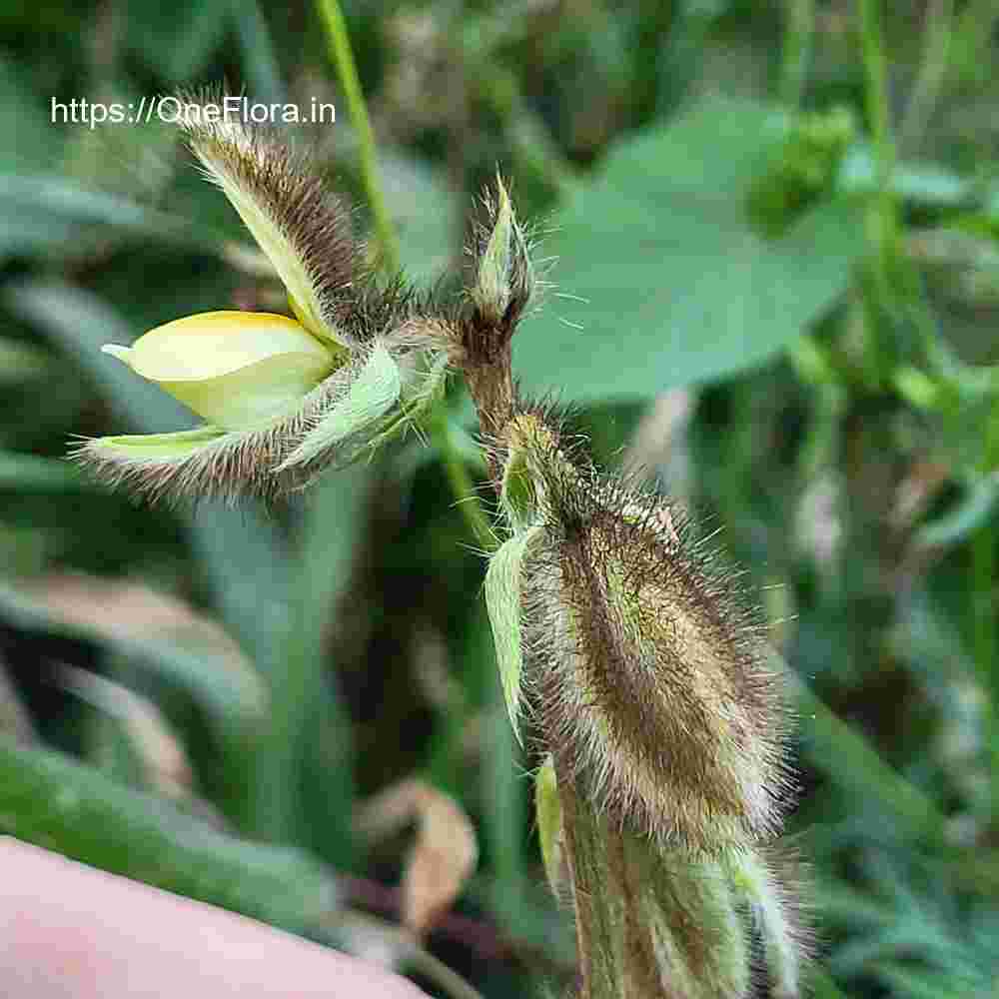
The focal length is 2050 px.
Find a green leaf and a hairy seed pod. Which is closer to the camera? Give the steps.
Green leaf: pixel (681, 264), depth ≈ 19.4 cm
Hairy seed pod: pixel (645, 662), depth ≈ 10.6 cm
Compare the depths: 10.6 < 19.4
Closer: hairy seed pod
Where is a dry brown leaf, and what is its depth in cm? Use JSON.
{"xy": [138, 616], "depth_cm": 21.1}
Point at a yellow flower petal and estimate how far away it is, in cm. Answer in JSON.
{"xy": [232, 364], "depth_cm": 10.8}
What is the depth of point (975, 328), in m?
0.221
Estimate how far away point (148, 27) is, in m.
0.245
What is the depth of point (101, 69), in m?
0.239
